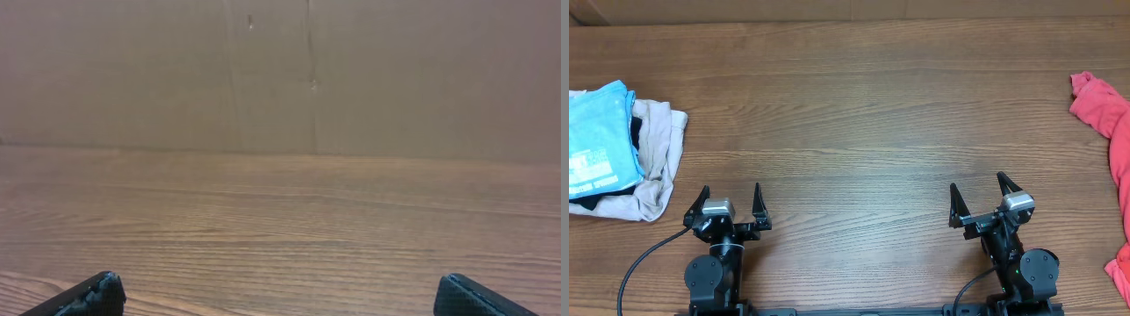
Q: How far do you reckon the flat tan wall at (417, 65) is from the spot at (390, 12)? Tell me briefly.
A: Straight line: 9.1 cm.
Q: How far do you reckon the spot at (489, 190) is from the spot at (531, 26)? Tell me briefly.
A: Straight line: 23.6 cm.
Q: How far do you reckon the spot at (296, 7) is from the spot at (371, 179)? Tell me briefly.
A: Straight line: 30.0 cm.
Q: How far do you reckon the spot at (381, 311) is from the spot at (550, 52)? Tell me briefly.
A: Straight line: 44.7 cm.
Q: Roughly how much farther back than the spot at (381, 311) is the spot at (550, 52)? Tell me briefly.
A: Close to 17.4 cm.
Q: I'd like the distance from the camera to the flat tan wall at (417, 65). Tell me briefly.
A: 53.2 cm or so.
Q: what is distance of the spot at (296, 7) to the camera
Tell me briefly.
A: Around 54.0 cm.
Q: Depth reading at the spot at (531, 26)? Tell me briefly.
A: The camera is 47.3 cm from the spot at (531, 26).
